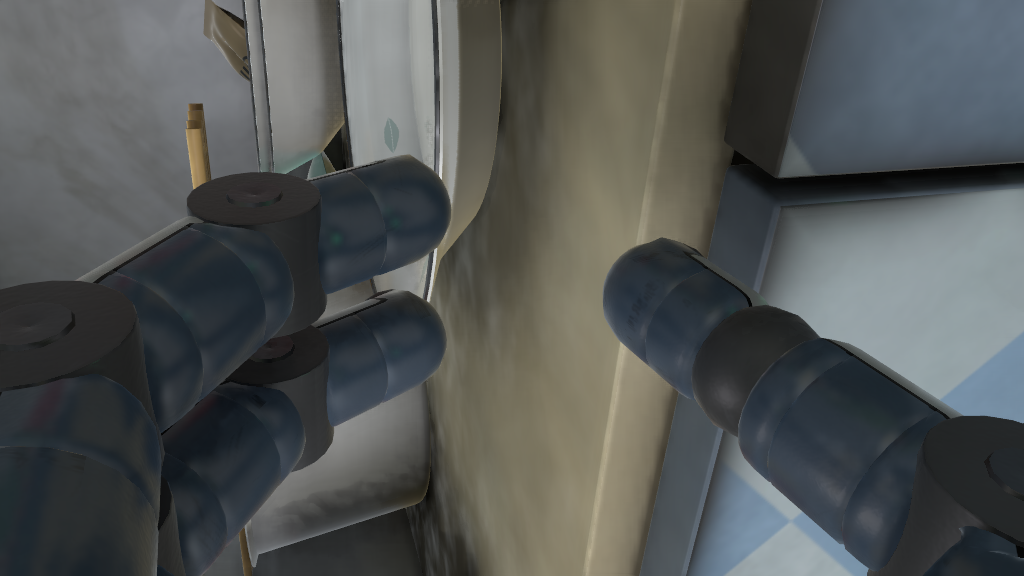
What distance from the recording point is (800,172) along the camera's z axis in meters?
0.14

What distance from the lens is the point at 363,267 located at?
0.11m

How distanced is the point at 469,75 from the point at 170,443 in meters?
0.14

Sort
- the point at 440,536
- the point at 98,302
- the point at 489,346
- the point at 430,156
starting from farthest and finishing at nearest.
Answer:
the point at 440,536 → the point at 430,156 → the point at 489,346 → the point at 98,302

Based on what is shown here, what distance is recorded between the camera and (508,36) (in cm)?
22.6

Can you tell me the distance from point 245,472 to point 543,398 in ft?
0.44

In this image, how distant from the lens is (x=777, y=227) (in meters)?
0.14

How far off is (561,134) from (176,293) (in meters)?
0.13

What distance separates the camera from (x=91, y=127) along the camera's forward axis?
2.011 ft

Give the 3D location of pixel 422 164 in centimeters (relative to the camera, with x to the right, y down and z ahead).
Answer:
(-1.3, -1.8, 11.7)

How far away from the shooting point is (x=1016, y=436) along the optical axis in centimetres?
8.5

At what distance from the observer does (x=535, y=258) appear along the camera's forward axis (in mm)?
222

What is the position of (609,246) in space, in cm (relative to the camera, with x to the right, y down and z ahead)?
(2.1, -0.9, 17.3)

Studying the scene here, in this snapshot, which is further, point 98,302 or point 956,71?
point 956,71

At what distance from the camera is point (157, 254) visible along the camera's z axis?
85 millimetres

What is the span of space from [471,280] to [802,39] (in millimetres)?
182

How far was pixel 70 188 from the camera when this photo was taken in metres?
0.63

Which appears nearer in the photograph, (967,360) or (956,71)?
(956,71)

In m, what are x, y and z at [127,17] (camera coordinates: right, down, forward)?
(-0.276, -0.194, 0.583)

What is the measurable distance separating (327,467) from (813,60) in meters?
0.31

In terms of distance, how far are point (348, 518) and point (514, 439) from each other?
7.34 inches

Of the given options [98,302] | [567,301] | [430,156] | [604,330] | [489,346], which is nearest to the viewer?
[98,302]

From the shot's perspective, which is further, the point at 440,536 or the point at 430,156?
the point at 440,536
